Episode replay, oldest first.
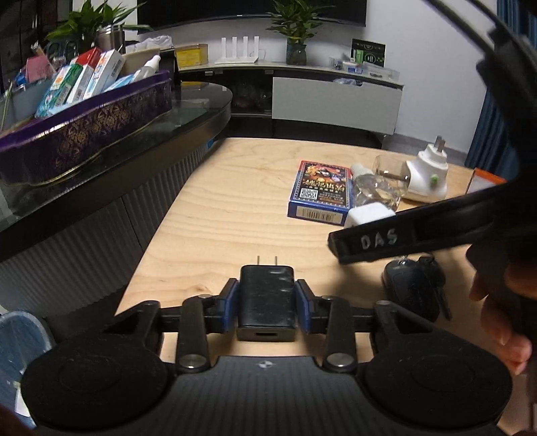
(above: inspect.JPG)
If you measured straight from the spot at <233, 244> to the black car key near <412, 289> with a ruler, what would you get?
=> Approx. 14.7cm.
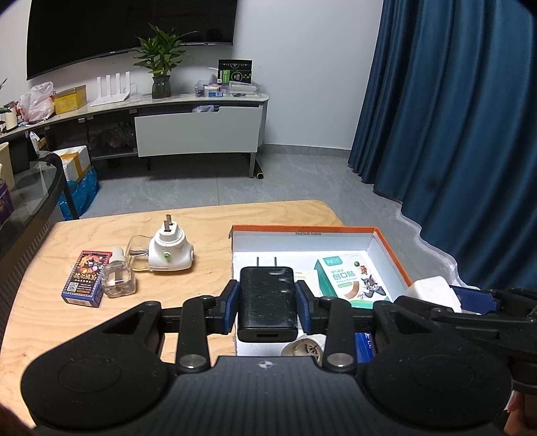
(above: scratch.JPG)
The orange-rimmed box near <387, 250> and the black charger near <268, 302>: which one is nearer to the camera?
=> The black charger.
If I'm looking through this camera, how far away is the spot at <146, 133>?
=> Approx. 102.7cm.
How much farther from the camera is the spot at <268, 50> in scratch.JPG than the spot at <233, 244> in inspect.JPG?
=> 102.8cm.
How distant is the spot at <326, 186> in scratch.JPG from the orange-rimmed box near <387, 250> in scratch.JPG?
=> Approx. 113.9cm.
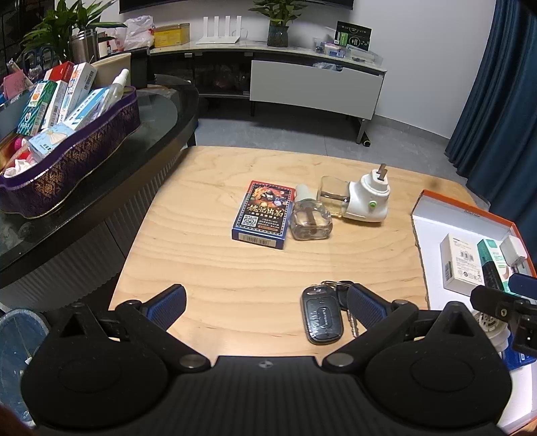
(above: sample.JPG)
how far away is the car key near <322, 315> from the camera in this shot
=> Approx. 21.7cm.
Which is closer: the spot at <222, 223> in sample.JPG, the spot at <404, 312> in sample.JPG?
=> The spot at <404, 312> in sample.JPG.
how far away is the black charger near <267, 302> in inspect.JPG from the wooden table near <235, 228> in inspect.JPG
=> Approx. 9.8cm.
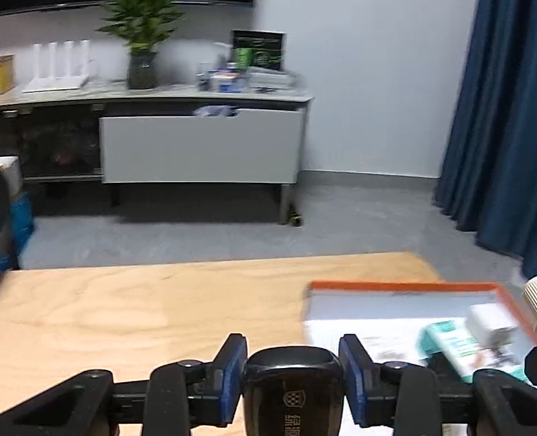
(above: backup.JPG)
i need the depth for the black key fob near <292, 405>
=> Approx. 12.2cm.
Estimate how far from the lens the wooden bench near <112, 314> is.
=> Approx. 43.0cm.
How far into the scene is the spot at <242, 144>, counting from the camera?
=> Approx. 128.9cm.
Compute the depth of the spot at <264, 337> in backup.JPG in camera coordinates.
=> Approx. 42.1cm.
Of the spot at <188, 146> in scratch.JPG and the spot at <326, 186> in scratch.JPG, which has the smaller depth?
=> The spot at <188, 146> in scratch.JPG.
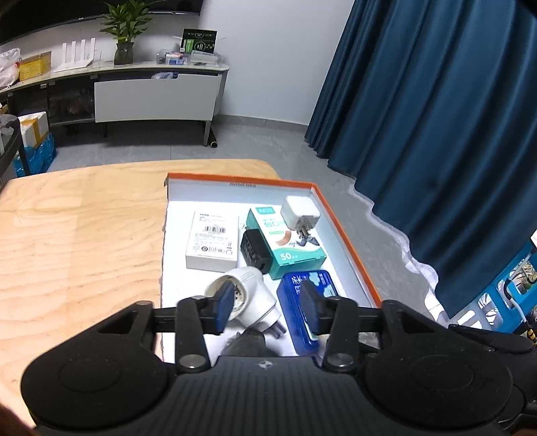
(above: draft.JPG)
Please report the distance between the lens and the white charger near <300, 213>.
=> Approx. 31.1cm.
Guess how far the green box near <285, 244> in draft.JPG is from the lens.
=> Approx. 30.3cm.
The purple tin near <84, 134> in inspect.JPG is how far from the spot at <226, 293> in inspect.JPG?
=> Approx. 20.6cm.
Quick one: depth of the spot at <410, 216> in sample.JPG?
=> Approx. 33.6cm.
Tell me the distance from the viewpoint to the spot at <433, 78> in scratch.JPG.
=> Approx. 91.5cm.
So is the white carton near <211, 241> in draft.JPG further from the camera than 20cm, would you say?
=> Yes.
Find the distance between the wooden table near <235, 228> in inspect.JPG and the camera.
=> Approx. 22.2cm.
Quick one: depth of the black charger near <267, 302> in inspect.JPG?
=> Approx. 13.8cm.
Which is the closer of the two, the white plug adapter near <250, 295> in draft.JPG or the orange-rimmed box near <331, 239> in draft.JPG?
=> The white plug adapter.
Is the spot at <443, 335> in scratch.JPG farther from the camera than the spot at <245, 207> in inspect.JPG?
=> No.
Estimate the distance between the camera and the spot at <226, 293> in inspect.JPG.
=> Approx. 12.4cm.
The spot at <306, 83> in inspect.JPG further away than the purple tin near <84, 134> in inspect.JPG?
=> Yes.
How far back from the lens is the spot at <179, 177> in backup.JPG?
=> Approx. 130.8cm.
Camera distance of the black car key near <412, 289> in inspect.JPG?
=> Approx. 15.6cm.
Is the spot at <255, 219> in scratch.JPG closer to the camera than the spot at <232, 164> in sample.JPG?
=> No.
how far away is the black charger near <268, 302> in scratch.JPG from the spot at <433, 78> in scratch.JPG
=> Approx. 142.7cm.
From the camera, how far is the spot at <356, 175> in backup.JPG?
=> Approx. 190.2cm.
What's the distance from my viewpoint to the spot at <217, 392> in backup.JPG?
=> Approx. 10.1cm.
